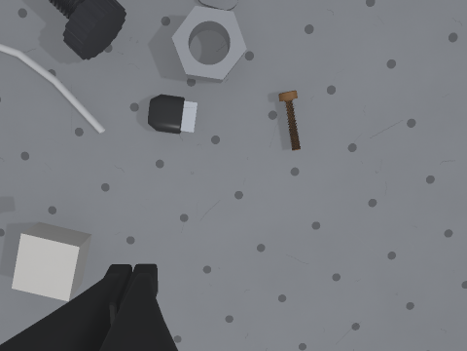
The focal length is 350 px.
Only counting the approach direction, the bolt near column 291, row 117 is forward of the fingertip plane by 4.7in.
Measured against the claw, the nut lies right.
From the current fingertip position, point column 454, row 325 is reached by moving 8.1in to the right, 3.9in down and 4.7in forward.
Expressed in the hand's own frame, the displacement to the bolt near column 90, row 24 is 1.4in to the left, 3.8in up and 3.7in forward.
From the current fingertip position, the plug is reached by moving 0.2in to the right, 2.0in up and 4.5in forward.
Lining up the fingers on the bolt near column 291, row 117 means moving them 3.2in to the right and 1.9in up.
In the wrist camera view, aligning the jaws with point column 55, row 286 takes a move of 2.7in to the left and 2.3in down.
